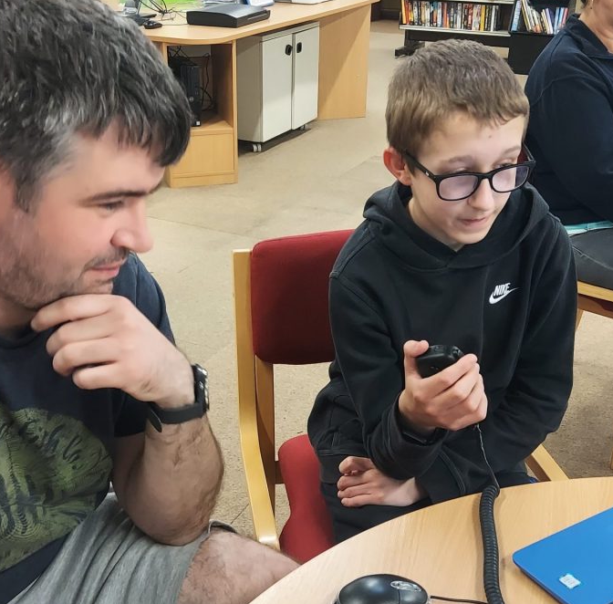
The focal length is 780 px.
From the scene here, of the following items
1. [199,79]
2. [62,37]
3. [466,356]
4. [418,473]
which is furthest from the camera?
[199,79]

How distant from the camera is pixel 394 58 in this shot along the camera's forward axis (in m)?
6.83

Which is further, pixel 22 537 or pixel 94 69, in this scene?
pixel 22 537

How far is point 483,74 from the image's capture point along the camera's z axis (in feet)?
3.96

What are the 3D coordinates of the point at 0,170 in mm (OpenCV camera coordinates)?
(-314, -135, 786)

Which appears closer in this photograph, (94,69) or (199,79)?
(94,69)

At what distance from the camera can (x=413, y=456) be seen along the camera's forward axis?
1133 mm

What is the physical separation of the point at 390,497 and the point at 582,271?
108 centimetres

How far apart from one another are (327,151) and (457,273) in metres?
3.53

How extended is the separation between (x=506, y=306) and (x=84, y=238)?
2.49 ft

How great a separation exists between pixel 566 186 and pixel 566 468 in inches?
30.0

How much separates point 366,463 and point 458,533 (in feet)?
1.06

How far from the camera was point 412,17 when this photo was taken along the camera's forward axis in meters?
7.16

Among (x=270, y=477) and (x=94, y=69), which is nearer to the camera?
(x=94, y=69)

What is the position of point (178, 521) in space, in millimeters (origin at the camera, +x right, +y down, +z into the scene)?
(-182, 311, 1110)

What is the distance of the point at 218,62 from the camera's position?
414 cm

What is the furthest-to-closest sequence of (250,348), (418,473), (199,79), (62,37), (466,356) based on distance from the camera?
(199,79), (250,348), (418,473), (466,356), (62,37)

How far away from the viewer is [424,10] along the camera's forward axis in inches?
279

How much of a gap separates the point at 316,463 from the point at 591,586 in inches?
26.7

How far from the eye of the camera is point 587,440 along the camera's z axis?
2.29 metres

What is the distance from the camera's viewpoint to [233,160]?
4.18m

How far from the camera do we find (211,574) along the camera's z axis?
111cm

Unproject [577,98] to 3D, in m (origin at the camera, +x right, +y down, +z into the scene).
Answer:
(0.68, -0.51, 1.95)
